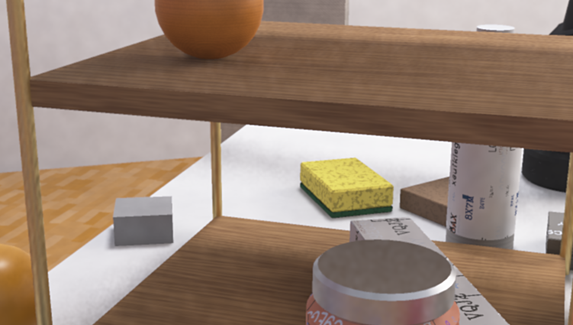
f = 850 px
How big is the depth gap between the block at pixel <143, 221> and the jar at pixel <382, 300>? 40.0 cm.
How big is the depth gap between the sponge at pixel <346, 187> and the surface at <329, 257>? 43.3 cm.
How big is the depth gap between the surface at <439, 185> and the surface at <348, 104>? 41.6 cm.
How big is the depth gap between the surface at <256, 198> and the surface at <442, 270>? 50.0 cm.
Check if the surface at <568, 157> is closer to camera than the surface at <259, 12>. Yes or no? No.
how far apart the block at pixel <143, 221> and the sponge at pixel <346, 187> 19.4 cm.
